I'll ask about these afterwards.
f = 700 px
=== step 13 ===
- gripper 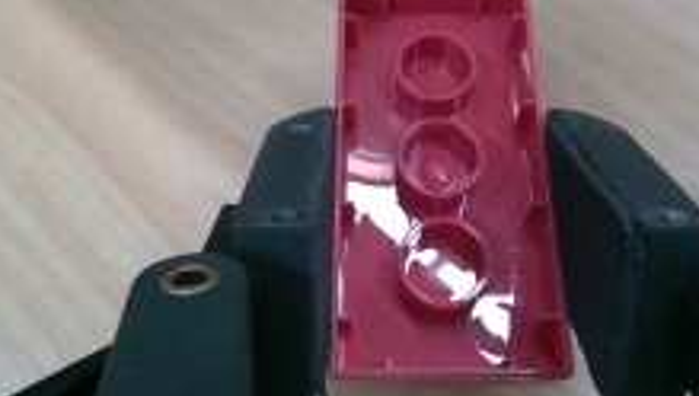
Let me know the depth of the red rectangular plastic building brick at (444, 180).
0.095 m
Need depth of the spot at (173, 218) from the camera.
0.135 m
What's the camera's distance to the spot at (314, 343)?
0.078 m
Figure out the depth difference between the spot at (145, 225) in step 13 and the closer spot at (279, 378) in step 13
0.057 m
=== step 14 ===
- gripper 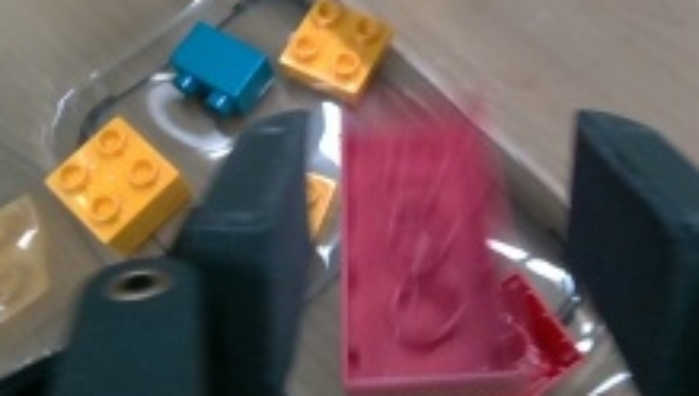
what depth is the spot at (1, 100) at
0.267 m
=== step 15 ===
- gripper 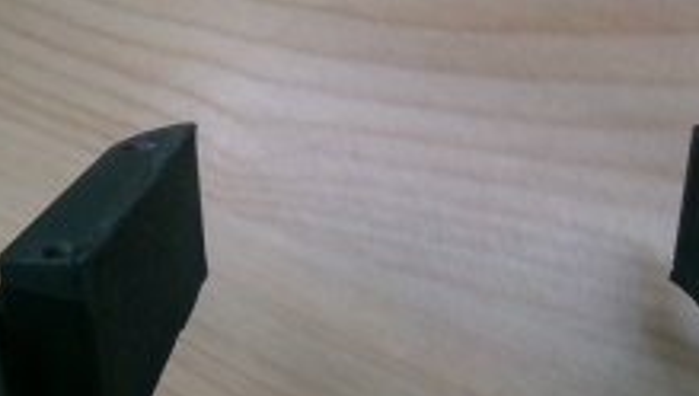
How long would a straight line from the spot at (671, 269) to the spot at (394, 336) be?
0.049 m
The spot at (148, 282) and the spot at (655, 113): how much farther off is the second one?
0.048 m
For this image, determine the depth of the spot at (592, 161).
0.128 m
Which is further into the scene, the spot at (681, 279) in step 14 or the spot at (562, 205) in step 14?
the spot at (562, 205) in step 14
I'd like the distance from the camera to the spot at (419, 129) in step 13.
0.095 m
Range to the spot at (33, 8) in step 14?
0.240 m
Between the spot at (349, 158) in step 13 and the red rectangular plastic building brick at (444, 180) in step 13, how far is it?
0.014 m
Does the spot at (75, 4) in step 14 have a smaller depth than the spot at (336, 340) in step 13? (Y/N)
N
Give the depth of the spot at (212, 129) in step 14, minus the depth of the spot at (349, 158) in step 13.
0.160 m
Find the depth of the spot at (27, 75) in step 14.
0.263 m
